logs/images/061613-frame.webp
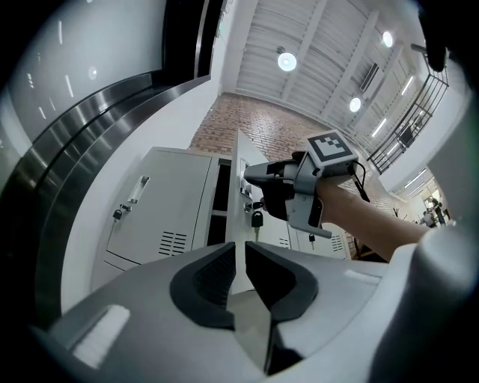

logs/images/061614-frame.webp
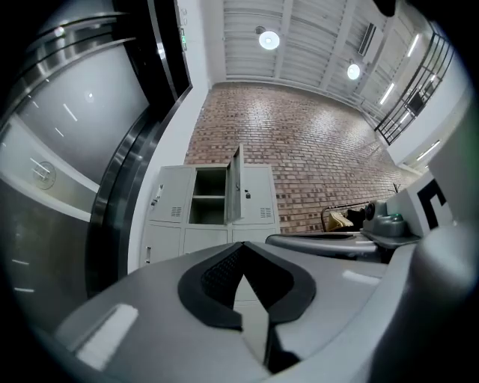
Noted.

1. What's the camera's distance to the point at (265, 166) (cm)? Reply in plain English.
Looks like 81.7 centimeters.
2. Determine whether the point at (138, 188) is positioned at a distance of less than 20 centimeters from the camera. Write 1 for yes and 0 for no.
0
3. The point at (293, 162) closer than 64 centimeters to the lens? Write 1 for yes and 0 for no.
0
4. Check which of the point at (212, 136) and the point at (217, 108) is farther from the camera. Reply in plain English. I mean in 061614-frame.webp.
Looks like the point at (217, 108).
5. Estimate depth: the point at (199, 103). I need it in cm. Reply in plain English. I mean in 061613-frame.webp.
102.6 centimeters.
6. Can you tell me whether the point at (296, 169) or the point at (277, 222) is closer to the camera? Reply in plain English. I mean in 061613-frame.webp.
the point at (296, 169)
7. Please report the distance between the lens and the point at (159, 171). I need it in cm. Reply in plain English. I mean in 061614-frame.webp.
That's 83.1 centimeters.
